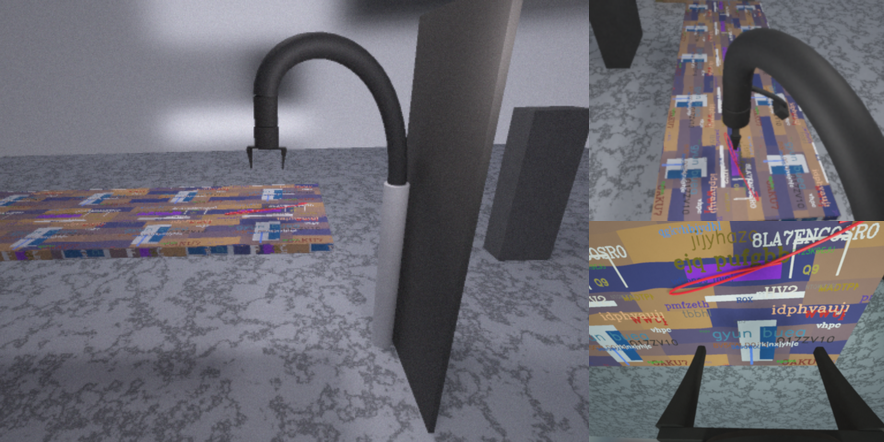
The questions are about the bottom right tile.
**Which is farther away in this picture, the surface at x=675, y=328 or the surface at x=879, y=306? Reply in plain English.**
Of the surface at x=675, y=328 and the surface at x=879, y=306, the one with the larger depth is the surface at x=879, y=306.

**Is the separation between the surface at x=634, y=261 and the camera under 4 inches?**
no

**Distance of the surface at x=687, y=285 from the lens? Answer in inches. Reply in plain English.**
The surface at x=687, y=285 has a depth from the camera of 9.5 inches.

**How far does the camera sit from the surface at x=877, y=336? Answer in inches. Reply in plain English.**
Relative to the camera, the surface at x=877, y=336 sits at a depth of 49.1 inches.

